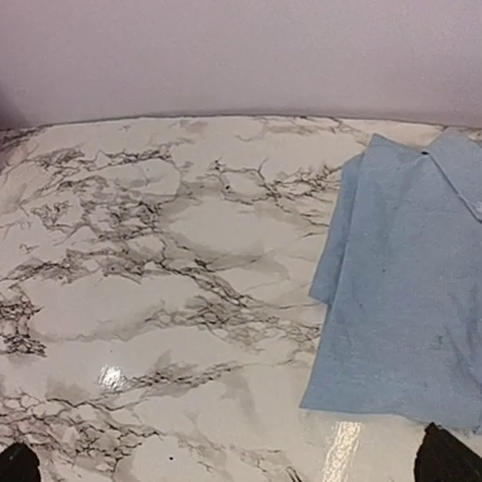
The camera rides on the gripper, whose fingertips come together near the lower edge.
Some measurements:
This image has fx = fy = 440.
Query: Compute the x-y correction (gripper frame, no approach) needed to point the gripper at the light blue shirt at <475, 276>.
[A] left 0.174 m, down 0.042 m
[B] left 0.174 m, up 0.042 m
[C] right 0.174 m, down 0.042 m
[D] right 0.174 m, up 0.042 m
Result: C
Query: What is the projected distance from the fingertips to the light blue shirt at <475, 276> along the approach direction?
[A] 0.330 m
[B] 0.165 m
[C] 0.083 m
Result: B
